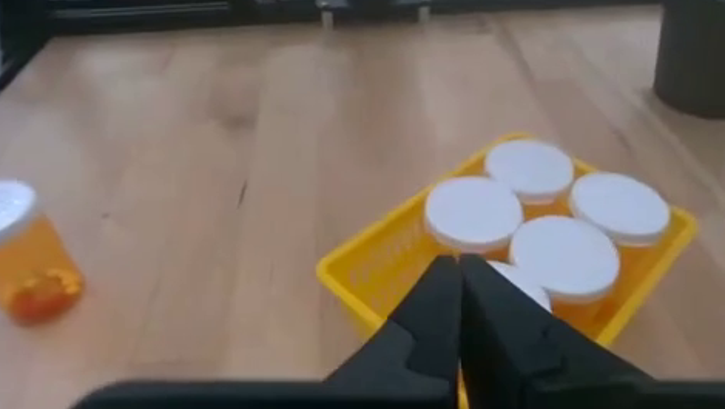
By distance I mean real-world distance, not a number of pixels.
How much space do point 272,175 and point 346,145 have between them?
6.2 cm

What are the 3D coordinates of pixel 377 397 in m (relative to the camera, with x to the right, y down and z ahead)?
(0.001, 0.013, 0.035)

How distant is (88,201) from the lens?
0.361 metres

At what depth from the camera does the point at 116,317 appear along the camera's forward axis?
0.288 m

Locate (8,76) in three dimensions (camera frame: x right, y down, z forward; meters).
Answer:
(-0.334, -0.122, 0.505)

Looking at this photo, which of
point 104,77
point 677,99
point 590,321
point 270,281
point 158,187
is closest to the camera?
point 590,321

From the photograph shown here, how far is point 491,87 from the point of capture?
0.447 m

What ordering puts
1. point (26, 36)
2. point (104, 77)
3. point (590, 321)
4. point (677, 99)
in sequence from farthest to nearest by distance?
point (26, 36)
point (104, 77)
point (677, 99)
point (590, 321)

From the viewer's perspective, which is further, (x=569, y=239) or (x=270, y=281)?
(x=270, y=281)

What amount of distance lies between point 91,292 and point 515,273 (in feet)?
0.789

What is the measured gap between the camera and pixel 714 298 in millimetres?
265

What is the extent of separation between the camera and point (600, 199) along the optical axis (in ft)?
0.759

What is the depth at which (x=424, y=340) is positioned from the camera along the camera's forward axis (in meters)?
0.067

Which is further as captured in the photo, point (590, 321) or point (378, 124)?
point (378, 124)

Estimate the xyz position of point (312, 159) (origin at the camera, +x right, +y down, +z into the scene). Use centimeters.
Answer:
(-3.7, -3.4, 38.3)

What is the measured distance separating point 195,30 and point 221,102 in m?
0.170

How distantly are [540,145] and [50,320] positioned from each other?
11.19 inches

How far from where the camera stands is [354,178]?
0.363 metres

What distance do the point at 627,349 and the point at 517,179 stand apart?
0.347ft

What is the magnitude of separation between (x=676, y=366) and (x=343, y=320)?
0.174 metres

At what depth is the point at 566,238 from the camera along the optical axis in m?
0.215

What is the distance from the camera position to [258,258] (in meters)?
0.312
